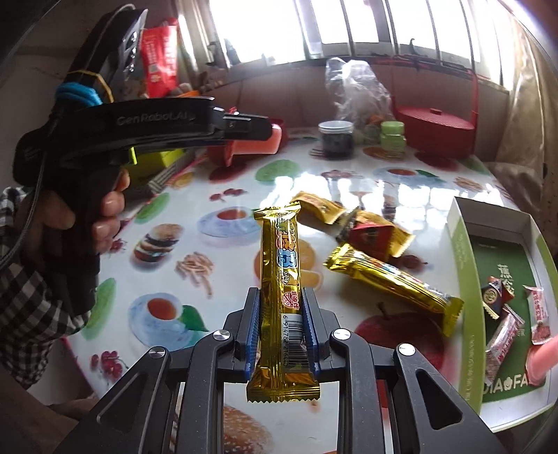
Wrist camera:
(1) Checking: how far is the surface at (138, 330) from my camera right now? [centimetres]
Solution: 18.5
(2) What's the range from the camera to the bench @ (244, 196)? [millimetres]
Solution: 340
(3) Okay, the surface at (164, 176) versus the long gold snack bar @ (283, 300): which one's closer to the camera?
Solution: long gold snack bar @ (283, 300)
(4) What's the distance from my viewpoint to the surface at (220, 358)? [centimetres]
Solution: 6.9
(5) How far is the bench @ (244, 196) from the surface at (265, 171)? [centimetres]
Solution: 8.4
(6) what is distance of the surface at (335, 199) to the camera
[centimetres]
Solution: 28.3
